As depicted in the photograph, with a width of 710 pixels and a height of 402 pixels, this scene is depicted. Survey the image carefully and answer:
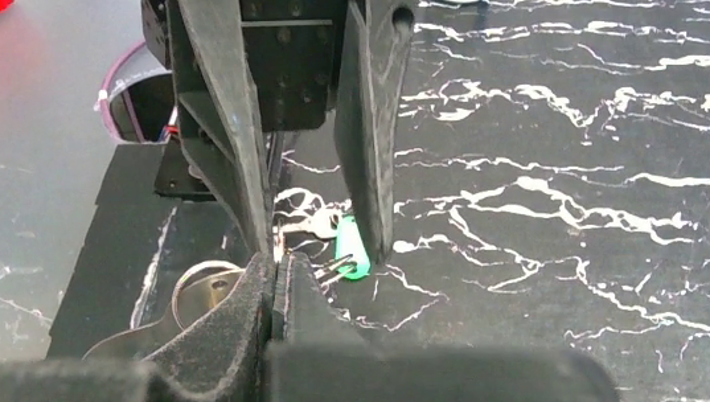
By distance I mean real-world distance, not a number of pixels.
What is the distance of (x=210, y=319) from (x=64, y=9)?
2.013 ft

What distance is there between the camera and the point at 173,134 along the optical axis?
1.480 ft

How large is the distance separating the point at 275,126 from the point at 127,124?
11.06 inches

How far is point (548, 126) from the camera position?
46.1 cm

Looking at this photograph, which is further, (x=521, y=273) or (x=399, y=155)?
(x=399, y=155)

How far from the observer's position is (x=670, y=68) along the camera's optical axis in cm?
50.7

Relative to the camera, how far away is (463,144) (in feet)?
1.471

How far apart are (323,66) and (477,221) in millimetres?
212

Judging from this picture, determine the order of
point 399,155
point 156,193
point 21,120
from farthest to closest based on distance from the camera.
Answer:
point 21,120 > point 399,155 > point 156,193

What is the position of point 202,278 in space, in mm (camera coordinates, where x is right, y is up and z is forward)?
(-99, -50, 367)

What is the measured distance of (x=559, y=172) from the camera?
42.9 cm

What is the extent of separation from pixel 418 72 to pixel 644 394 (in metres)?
0.304

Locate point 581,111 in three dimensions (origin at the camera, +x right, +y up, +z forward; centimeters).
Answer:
(17.9, 7.2, 47.2)

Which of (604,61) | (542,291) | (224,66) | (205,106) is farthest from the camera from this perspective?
(604,61)

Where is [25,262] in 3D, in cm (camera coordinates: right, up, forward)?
(-22.6, -4.2, 37.5)

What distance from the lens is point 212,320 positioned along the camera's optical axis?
3.74 inches

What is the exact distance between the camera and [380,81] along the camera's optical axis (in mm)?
186

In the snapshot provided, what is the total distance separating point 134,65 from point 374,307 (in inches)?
13.15

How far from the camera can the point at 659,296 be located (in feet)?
1.184

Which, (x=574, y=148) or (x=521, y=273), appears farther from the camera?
(x=574, y=148)

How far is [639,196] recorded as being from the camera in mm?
413

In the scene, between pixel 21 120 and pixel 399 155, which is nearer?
pixel 399 155

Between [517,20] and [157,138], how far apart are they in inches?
13.92
